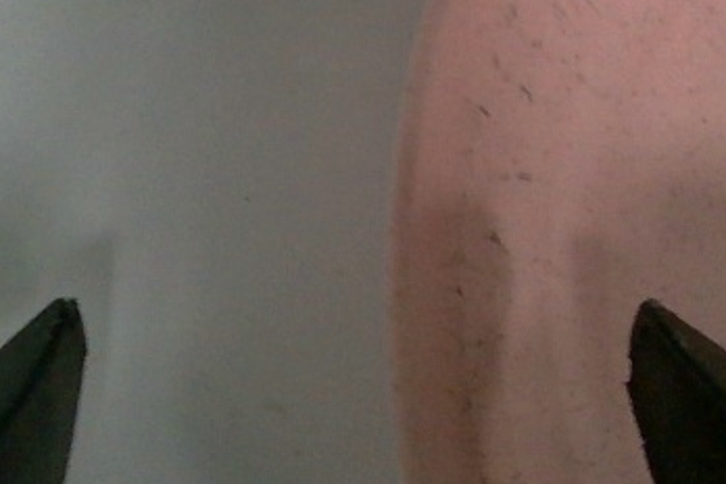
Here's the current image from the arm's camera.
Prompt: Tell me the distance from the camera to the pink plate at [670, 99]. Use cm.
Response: 12.5 cm.

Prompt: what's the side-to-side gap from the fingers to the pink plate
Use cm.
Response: Right: 5.3 cm.

